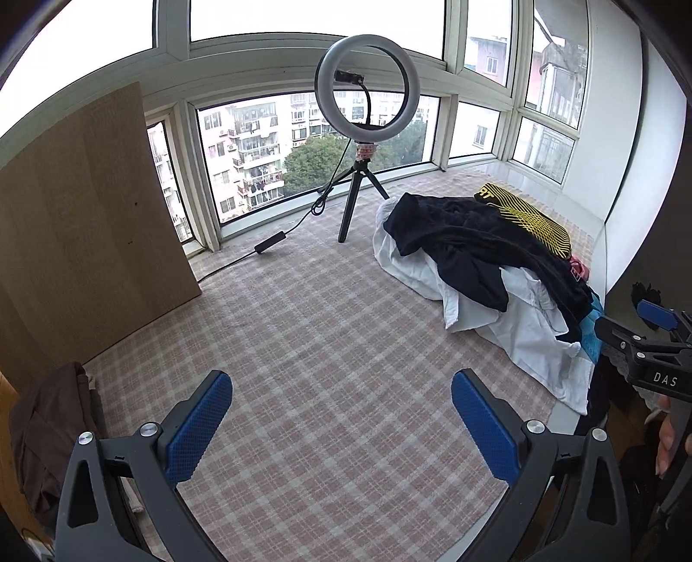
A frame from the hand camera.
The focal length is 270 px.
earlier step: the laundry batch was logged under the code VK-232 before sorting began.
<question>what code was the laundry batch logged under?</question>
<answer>VK-232</answer>
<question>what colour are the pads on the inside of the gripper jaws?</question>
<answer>dark blue</answer>
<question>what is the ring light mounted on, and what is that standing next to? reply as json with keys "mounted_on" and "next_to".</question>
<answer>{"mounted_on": "tripod", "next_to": "window"}</answer>
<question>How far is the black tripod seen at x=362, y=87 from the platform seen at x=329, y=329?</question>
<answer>0.510 metres</answer>
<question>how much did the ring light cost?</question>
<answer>i can't tell the price of the ring light from a photo.</answer>
